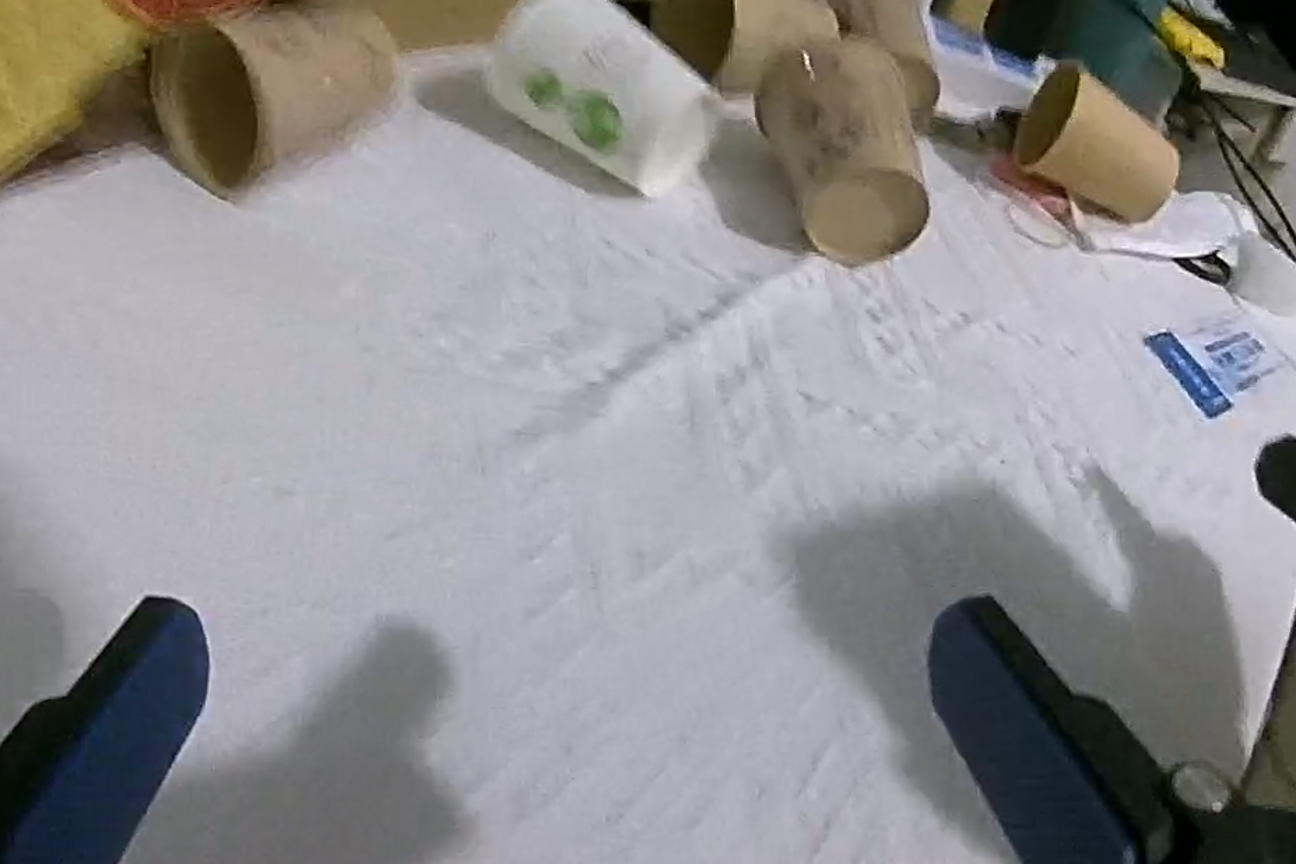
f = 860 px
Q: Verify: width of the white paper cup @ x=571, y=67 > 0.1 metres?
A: Nope
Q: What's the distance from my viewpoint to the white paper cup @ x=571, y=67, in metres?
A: 0.339 metres
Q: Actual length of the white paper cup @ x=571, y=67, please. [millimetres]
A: 101 millimetres
